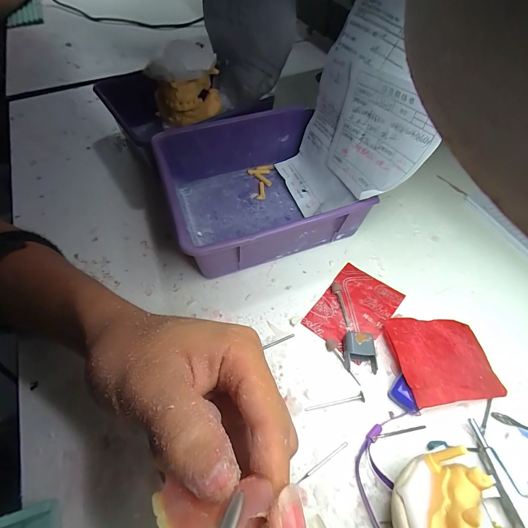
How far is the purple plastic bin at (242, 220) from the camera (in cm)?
31.2
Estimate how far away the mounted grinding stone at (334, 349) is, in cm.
24.5
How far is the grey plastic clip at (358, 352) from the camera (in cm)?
24.3
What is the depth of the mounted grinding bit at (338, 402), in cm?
22.7
